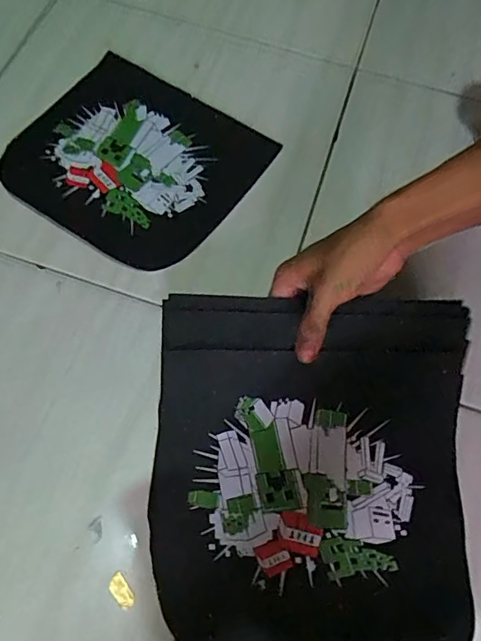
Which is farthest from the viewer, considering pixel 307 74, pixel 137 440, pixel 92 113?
pixel 307 74

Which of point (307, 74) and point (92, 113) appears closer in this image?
point (92, 113)

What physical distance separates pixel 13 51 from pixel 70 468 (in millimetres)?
499

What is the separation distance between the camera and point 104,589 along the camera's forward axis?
36.4 cm

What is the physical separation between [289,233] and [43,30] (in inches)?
15.62

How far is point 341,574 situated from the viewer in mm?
387

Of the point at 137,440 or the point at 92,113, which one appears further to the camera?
the point at 92,113

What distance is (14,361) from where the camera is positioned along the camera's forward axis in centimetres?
44.2

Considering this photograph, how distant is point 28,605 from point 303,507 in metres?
0.230

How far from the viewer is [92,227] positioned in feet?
1.693

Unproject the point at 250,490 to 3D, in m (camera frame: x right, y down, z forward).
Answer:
(0.008, 0.142, 0.406)

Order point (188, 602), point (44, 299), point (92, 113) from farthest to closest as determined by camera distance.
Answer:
point (92, 113) → point (44, 299) → point (188, 602)

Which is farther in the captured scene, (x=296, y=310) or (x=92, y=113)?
(x=92, y=113)

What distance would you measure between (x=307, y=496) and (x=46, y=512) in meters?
0.216

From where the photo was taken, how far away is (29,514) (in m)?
0.379

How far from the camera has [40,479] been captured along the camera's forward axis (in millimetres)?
395

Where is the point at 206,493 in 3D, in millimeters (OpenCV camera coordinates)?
(-28, 144, 400)

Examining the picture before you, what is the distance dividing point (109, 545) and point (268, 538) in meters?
0.128

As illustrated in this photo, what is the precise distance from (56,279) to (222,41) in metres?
0.390

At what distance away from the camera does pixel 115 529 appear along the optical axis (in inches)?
15.07

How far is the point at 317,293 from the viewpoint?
39.4 centimetres

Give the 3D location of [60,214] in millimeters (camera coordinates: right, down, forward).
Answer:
(-188, -108, 513)

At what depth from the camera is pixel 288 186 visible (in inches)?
22.81
